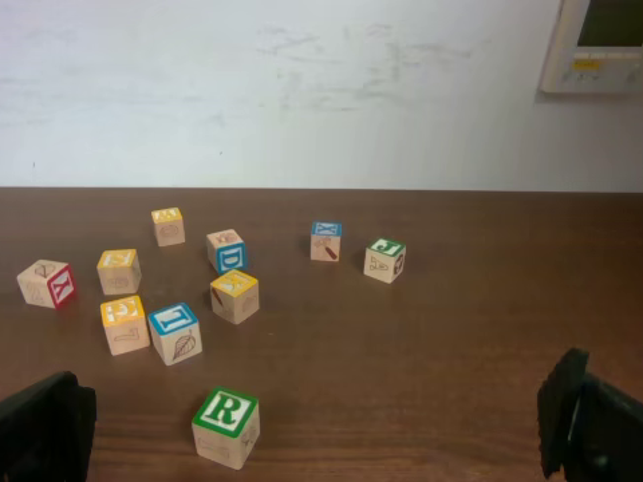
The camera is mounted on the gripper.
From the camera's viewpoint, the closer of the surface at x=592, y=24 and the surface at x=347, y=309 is the surface at x=347, y=309.
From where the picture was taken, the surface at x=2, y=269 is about 0.42 meters away.
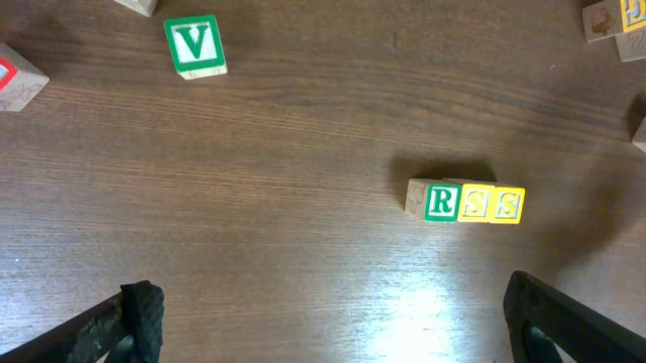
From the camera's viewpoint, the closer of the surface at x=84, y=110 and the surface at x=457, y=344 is the surface at x=84, y=110.
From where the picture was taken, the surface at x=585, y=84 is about 0.31 meters away.
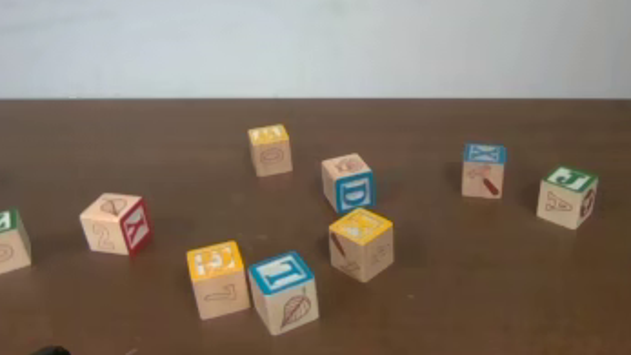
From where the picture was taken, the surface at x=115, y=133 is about 0.59 meters away.
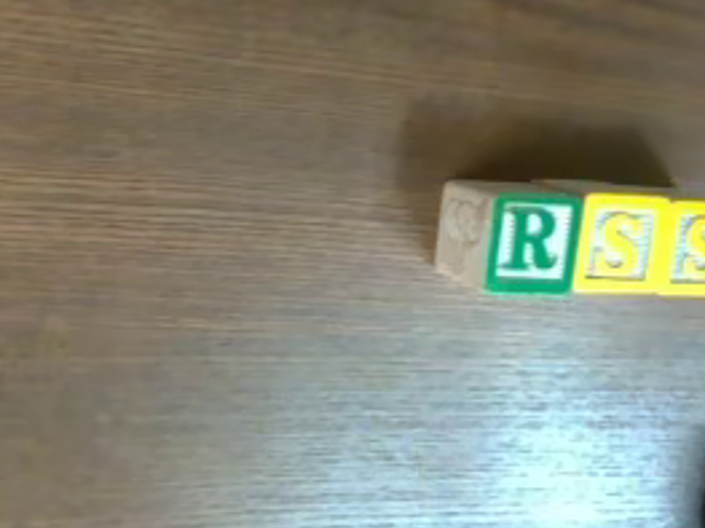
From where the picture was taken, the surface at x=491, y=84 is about 0.28 meters away.
